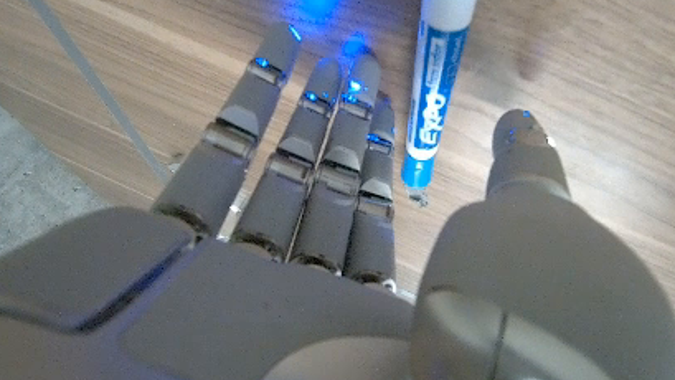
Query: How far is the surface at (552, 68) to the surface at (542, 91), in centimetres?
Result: Straight line: 1.2 cm.
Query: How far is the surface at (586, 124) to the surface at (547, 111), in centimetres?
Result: Straight line: 1.7 cm.
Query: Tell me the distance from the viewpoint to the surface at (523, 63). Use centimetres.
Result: Somewhere near 13.5 cm.
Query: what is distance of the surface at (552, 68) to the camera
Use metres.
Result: That's 0.131 m.
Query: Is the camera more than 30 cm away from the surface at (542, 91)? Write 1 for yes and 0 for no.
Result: 0
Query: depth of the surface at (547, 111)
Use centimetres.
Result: 14.7 cm, roughly.
